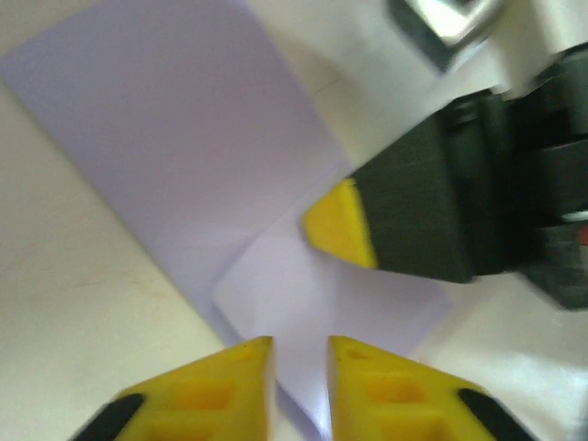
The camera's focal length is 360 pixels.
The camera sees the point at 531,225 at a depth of 4.1 inches.
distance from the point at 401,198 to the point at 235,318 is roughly 3.3 inches
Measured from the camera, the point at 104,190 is 5.4 inches away.
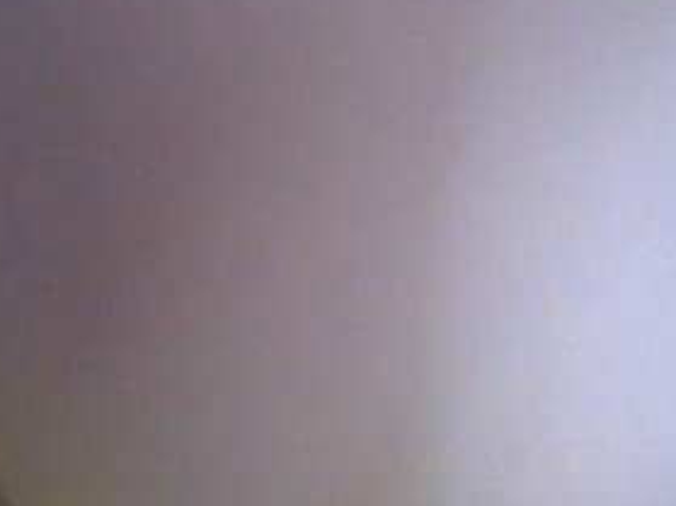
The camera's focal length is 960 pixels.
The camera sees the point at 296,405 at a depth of 3.8 inches.
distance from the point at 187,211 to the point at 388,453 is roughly 1.6 inches
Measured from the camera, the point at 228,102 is 3.1 inches away.
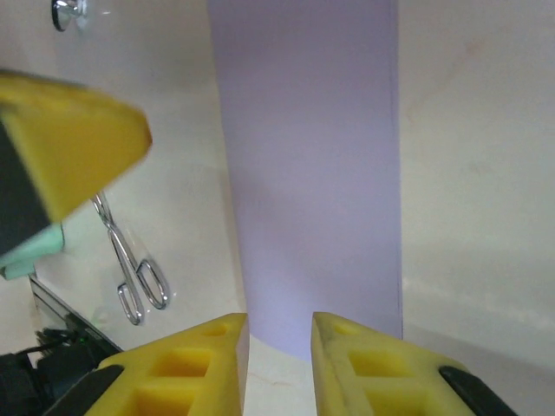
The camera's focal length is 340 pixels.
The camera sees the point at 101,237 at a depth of 14.4 inches.
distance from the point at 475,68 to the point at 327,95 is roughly 2.3 inches
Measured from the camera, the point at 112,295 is 15.1 inches away.
